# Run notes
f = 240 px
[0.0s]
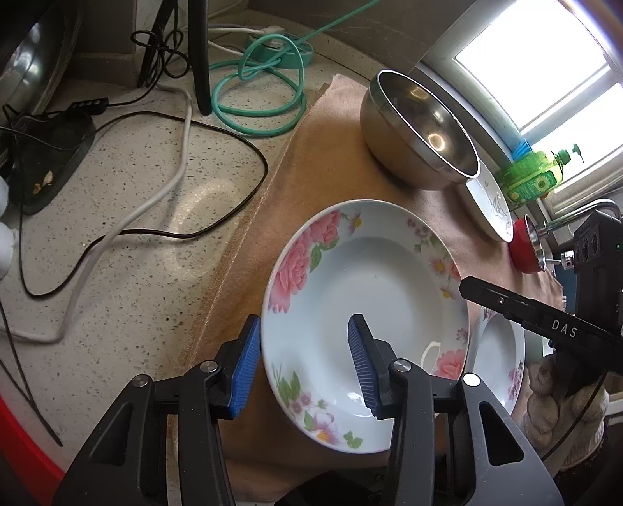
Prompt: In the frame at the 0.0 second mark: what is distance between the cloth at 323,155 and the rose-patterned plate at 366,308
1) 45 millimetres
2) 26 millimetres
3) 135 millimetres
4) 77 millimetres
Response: 3

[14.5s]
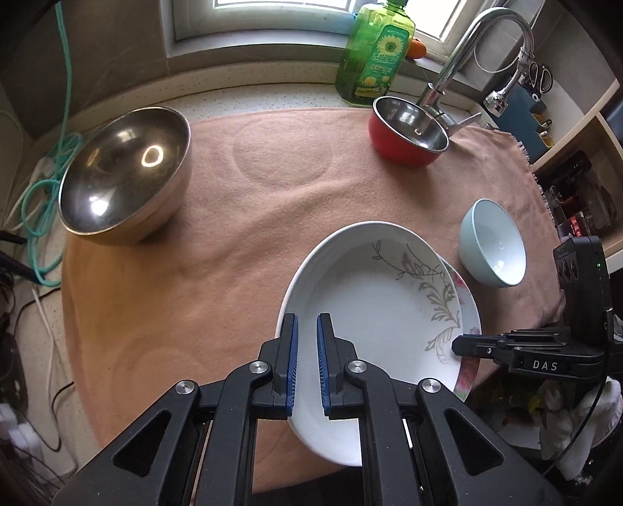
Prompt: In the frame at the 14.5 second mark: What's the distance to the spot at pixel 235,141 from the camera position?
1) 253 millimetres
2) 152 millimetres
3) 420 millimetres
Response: 1

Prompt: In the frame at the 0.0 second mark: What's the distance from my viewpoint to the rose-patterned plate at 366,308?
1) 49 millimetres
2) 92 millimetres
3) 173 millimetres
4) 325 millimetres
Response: 3

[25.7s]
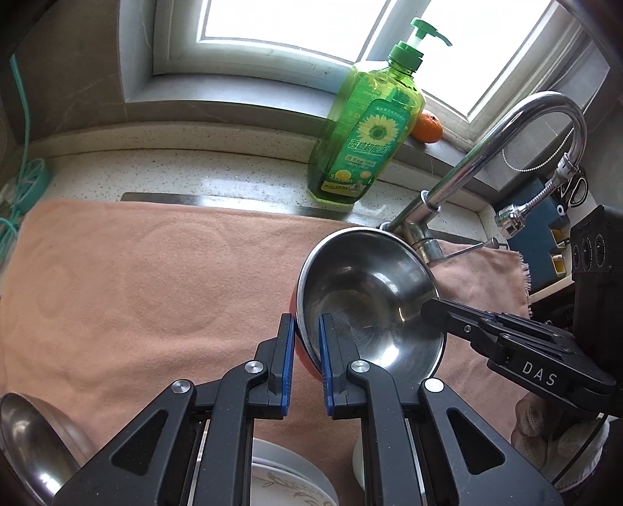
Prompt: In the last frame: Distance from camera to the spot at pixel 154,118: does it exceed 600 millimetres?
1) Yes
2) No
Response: 2

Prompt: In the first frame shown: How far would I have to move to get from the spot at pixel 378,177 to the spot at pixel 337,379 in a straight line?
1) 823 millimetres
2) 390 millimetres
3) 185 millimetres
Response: 3

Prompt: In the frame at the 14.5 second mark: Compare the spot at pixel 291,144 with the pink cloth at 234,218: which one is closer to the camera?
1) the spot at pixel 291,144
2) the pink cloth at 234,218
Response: 2

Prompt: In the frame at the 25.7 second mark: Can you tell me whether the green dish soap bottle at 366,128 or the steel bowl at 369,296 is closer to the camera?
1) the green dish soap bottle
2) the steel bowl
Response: 2

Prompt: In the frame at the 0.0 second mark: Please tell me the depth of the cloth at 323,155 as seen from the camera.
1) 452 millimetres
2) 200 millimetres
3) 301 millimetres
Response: 2

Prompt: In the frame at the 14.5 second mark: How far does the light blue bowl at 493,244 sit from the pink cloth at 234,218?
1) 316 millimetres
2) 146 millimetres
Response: 1

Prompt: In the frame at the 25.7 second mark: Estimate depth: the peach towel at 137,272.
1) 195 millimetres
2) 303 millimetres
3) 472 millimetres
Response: 1

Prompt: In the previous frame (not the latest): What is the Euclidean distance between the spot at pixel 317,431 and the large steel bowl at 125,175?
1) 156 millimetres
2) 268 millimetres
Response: 2

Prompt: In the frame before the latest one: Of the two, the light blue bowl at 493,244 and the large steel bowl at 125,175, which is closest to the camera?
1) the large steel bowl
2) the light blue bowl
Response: 1

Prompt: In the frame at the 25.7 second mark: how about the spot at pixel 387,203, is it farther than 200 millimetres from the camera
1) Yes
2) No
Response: 1

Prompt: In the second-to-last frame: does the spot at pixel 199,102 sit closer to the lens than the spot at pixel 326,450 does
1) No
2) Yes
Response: 1

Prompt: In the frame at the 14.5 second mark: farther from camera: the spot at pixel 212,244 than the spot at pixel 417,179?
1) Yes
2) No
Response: 2

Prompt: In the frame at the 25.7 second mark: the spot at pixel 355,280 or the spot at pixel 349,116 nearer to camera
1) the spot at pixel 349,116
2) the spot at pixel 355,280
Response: 2

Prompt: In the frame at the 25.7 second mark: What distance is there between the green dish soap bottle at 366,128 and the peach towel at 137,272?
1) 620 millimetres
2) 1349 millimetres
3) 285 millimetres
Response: 3

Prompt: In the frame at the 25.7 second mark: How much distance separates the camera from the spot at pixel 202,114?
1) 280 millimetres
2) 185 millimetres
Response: 1

